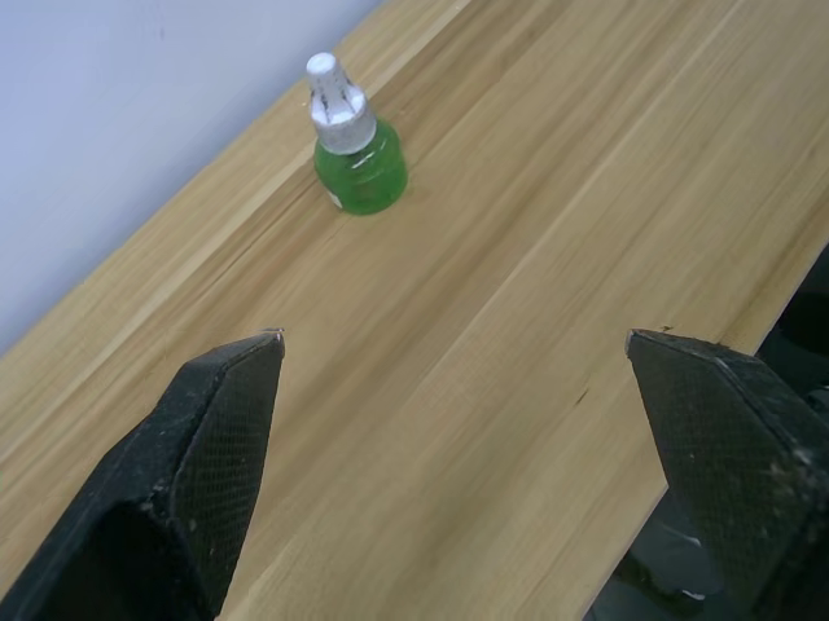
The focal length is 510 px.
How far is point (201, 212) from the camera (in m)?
0.29
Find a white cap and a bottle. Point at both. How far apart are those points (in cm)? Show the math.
White cap: at (343, 119), depth ≈ 21.7 cm
Bottle: at (358, 154), depth ≈ 23.5 cm
Difference in the image plane ≈ 1.1 cm
Depth difference = 23.5 - 21.7 = 1.8 cm
Straight-line distance = √(difference in the image plane² + depth difference²) = √(1.1² + 1.8²) = 2.1 cm
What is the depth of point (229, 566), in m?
0.07
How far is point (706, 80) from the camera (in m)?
0.26
